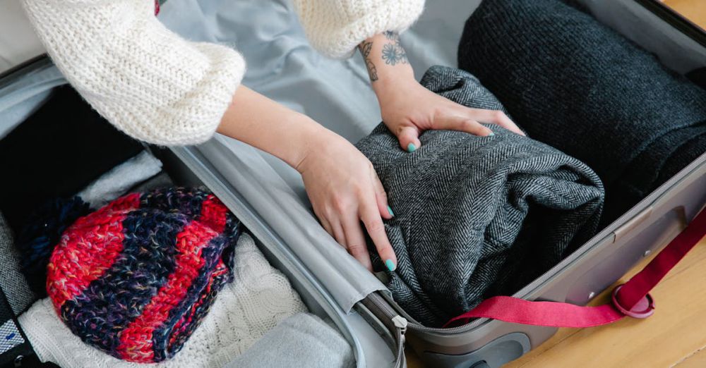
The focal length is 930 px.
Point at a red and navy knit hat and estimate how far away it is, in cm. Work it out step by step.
Pixel: (142, 271)
Opposite edges: (66, 323), (229, 212)
Size in the image = √((229 - 66)² + (323 - 212)²) = 197 px
Real size ≈ 21.2 cm
Distance from the camera = focal length × real size / size in the image = 930 × 21.2 / 197 = 100.1 cm
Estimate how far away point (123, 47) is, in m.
0.90
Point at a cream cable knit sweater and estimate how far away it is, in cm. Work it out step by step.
Pixel: (207, 340)
Opposite edges: (36, 350), (298, 297)
Size in the image = √((298 - 36)² + (350 - 297)²) = 267 px
Real size ≈ 28.6 cm
Distance from the camera = focal length × real size / size in the image = 930 × 28.6 / 267 = 99.6 cm
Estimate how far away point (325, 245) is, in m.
0.96
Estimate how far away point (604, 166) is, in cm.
103.8
